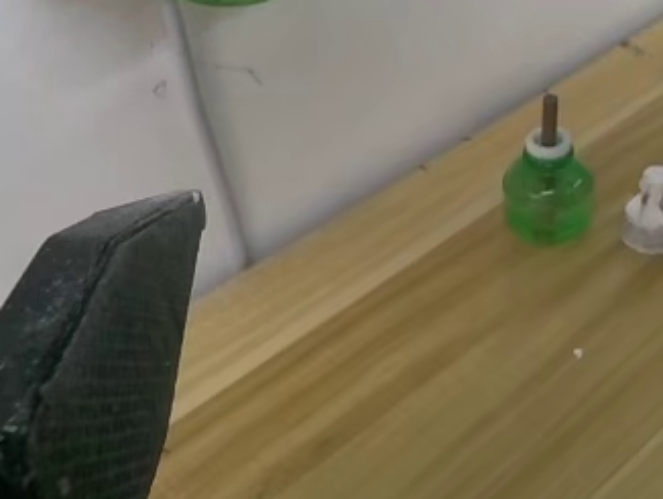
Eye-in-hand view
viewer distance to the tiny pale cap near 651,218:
353 millimetres
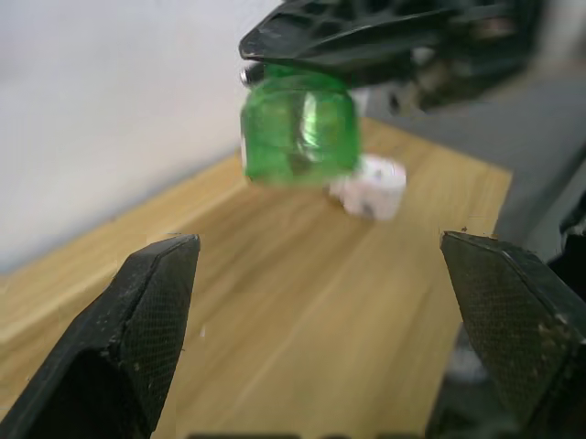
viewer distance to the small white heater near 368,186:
354 millimetres
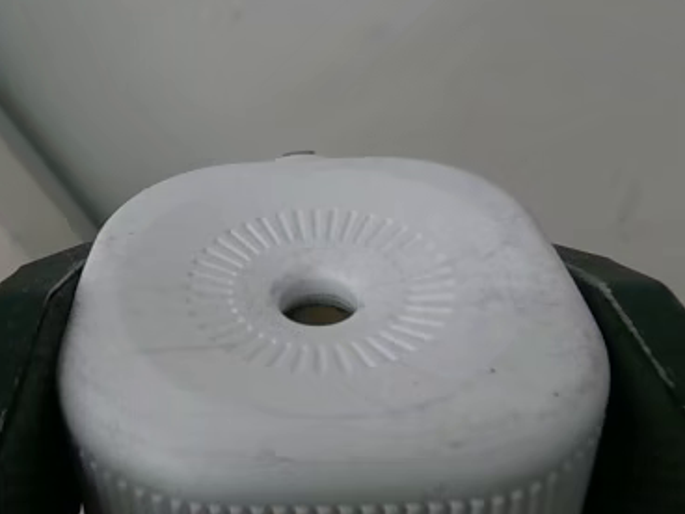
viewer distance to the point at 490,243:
85 millimetres
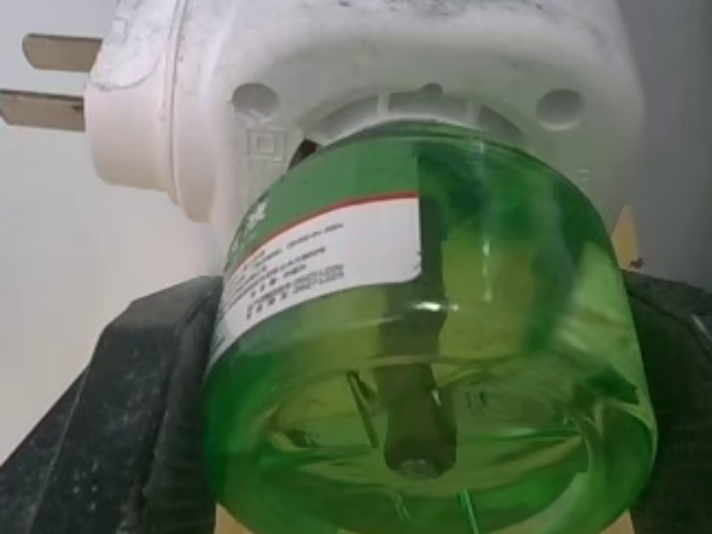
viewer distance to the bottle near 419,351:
72 millimetres
